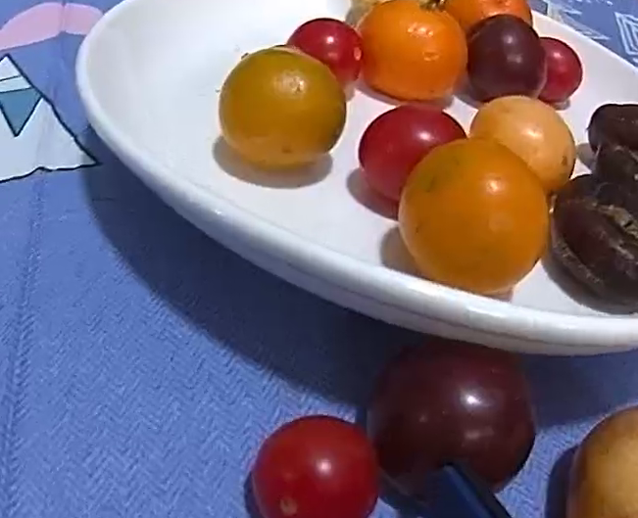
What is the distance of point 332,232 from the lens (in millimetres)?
174

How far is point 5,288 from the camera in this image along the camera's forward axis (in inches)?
6.18

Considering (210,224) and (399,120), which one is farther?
(399,120)

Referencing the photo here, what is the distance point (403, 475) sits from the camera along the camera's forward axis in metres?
0.123

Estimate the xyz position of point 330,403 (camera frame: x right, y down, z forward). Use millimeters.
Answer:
(4, 36, 149)

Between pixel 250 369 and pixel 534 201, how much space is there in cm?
8.2

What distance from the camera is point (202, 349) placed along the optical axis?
0.153m

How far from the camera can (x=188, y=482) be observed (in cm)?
12.7

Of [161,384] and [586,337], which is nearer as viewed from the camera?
[586,337]

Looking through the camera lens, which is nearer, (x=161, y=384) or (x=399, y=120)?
(x=161, y=384)

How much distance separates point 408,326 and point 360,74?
0.139m

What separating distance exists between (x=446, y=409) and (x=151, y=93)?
0.147m

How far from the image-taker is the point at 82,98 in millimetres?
155

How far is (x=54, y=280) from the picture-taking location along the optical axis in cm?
16.2

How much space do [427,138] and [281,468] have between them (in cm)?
9.9

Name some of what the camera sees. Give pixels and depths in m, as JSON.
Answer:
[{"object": "white oval dish", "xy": [152, 75], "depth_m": 0.208}, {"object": "dark plum", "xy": [451, 416], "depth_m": 0.119}, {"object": "cherry tomato", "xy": [314, 482], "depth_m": 0.109}]

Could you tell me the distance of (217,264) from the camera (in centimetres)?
17.5

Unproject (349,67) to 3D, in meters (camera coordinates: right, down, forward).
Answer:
(0.013, -0.071, 0.218)
